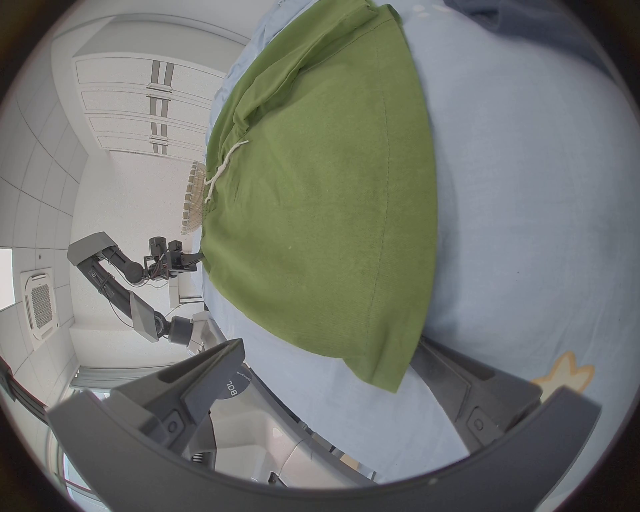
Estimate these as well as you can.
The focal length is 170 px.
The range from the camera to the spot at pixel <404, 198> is 6.7 centimetres.
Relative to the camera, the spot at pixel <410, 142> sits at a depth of 6.2 centimetres.
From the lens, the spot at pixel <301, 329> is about 10.3 centimetres away.
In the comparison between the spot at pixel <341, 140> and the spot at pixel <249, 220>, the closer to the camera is the spot at pixel <341, 140>.
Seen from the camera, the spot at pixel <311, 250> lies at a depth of 10.8 centimetres.
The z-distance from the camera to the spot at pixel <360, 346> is 7.9 centimetres.
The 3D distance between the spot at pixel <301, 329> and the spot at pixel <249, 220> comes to 13.1 centimetres.
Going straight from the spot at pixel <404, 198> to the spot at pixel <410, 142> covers 2.7 centimetres.
